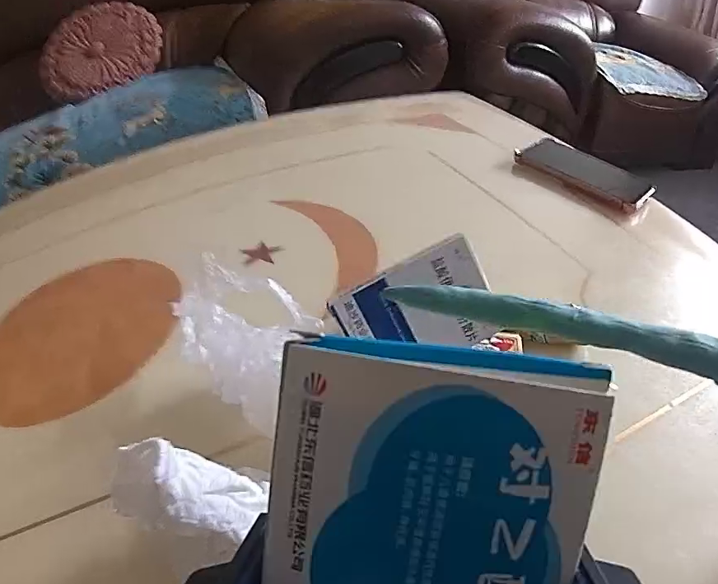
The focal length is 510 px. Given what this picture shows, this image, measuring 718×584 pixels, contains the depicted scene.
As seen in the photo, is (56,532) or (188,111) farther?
(188,111)

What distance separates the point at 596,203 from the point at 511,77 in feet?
3.04

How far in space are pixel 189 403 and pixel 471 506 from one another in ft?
0.87

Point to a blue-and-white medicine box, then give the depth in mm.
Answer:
[418, 578], 80 mm

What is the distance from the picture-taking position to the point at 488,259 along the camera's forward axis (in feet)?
1.39

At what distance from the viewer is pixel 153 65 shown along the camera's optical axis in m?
1.28

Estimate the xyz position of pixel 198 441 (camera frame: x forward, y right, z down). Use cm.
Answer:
(28.5, -9.8, 8.6)

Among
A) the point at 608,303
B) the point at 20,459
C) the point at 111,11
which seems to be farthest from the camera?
the point at 111,11

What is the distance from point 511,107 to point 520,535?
4.851 feet

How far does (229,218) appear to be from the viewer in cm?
49.6

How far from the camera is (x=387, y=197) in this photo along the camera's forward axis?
1.692 ft

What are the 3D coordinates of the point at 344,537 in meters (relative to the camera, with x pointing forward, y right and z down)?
(0.083, -0.003, 0.044)

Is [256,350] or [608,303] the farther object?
[608,303]

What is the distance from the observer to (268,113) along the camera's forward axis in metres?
1.12

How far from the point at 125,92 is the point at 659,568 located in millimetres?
1349

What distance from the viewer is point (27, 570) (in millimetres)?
213

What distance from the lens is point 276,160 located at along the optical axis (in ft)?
1.99

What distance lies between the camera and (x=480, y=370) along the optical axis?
0.281ft
